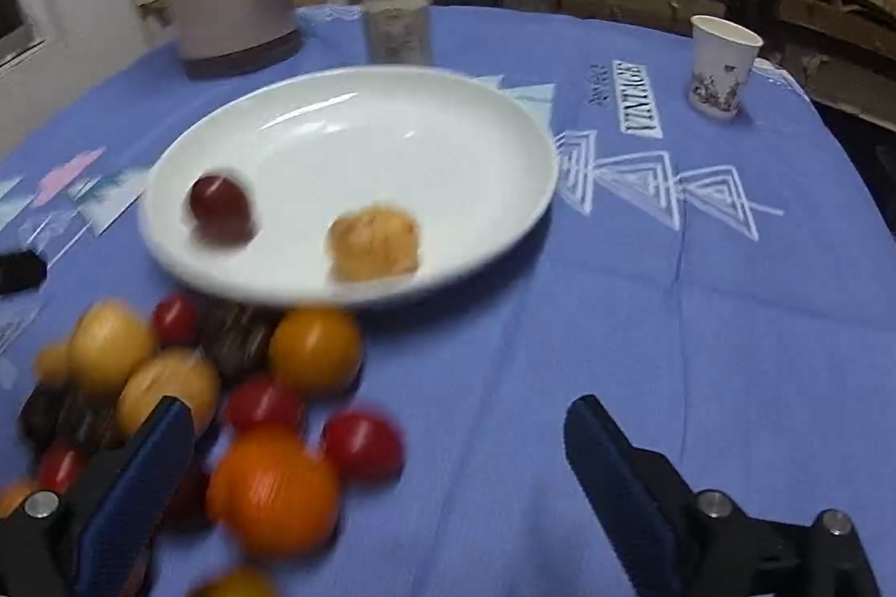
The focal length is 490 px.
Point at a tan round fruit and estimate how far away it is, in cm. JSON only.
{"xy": [374, 241], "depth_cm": 22.5}
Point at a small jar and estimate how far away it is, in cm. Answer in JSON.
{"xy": [398, 22], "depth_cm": 40.0}
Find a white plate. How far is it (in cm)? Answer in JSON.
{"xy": [450, 127], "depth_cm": 35.0}
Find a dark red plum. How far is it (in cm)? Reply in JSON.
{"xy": [219, 205], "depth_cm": 26.1}
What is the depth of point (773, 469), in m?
0.15
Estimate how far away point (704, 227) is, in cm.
26.2
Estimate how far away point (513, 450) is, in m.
0.18
